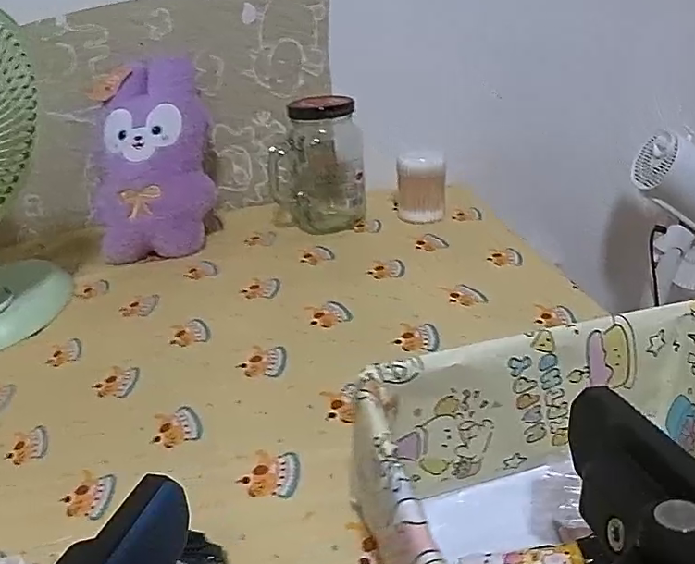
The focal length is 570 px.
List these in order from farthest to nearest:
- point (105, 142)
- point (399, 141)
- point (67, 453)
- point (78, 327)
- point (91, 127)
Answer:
1. point (399, 141)
2. point (91, 127)
3. point (105, 142)
4. point (78, 327)
5. point (67, 453)

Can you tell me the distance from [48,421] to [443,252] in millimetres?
397

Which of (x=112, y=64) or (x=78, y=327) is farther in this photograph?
(x=112, y=64)

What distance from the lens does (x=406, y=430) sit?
255 millimetres

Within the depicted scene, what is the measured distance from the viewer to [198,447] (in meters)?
0.348

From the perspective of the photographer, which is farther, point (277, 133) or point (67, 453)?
point (277, 133)

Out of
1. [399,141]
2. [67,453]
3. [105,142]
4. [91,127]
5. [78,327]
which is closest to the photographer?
[67,453]

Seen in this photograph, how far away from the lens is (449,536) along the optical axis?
10.22 inches

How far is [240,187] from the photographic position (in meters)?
0.711

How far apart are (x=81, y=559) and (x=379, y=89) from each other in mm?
680

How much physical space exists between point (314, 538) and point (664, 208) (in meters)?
0.643

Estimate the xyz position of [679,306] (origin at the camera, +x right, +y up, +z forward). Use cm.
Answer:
(17.8, -1.1, 27.1)

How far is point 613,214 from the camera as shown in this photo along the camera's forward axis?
2.787 ft

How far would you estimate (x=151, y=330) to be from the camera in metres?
0.475

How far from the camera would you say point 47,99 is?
601 millimetres

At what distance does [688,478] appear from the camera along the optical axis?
0.223 feet

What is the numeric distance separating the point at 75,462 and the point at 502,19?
690 millimetres

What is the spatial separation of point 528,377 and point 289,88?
1.721 feet

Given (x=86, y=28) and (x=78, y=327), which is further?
(x=86, y=28)

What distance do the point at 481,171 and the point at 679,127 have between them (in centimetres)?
36.8

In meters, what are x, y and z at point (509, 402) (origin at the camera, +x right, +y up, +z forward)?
(0.077, -0.057, 0.260)

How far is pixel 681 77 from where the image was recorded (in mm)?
758

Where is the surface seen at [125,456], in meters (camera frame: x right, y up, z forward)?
(-0.148, -0.111, 0.343)
